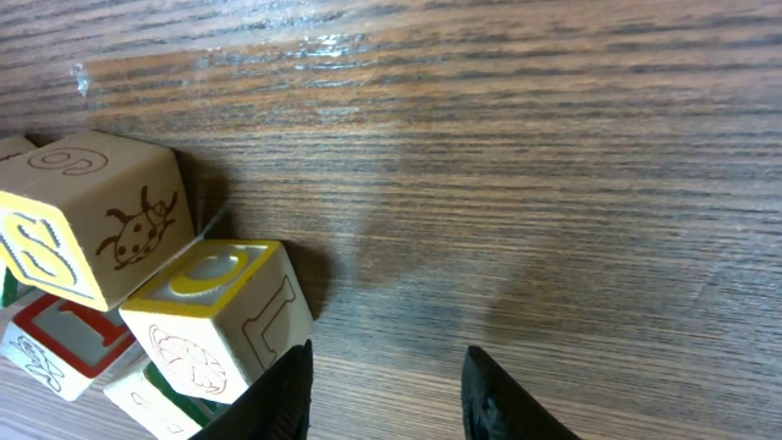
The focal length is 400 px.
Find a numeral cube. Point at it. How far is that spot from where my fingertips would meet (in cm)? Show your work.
Where the fingertips would meet: at (386, 364), depth ≈ 9.5 cm
Numeral cube: at (66, 340), depth ≈ 11.9 cm
Forward = object depth − fingertip depth = 11.9 − 9.5 = 2.4 cm
Right of the fingertips ≈ -9.7 cm
Down from the fingertips ≈ 0.2 cm
Total distance = √(forward² + right² + down²) = √(2.4² + (-9.7)² + 0.2²) = 10.0 cm
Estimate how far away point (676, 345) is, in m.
0.09
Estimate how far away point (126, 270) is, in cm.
9.2
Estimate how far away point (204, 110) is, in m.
0.09
